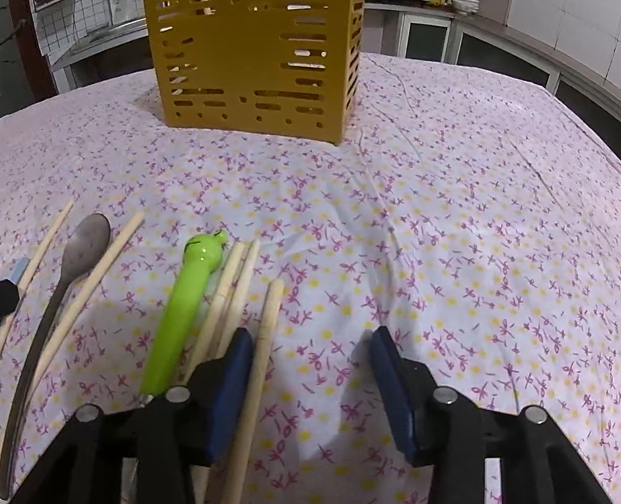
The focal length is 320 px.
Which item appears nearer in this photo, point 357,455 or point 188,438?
point 188,438

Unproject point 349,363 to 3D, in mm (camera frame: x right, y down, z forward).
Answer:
(15, 43, 116)

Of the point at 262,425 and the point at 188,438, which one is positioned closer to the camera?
the point at 188,438

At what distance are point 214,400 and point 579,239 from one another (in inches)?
8.98

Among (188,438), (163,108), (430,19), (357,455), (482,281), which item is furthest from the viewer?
(430,19)

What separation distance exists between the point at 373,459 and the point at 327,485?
19 millimetres

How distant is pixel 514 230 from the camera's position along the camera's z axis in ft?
0.534

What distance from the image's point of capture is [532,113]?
283 mm

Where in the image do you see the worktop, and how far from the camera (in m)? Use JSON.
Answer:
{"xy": [465, 249], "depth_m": 0.153}

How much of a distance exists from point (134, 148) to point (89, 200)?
0.061m

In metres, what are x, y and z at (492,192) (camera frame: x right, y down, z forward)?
(0.120, -0.040, 0.185)

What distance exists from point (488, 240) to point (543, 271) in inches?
1.52

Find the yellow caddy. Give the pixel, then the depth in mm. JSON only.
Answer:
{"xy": [257, 41], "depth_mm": 172}

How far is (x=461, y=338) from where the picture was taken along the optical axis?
0.122m

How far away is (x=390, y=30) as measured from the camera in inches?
40.30

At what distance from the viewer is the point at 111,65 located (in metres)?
0.714

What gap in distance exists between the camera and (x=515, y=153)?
0.218m

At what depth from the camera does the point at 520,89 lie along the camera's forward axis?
0.341m

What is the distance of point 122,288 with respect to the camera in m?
0.137
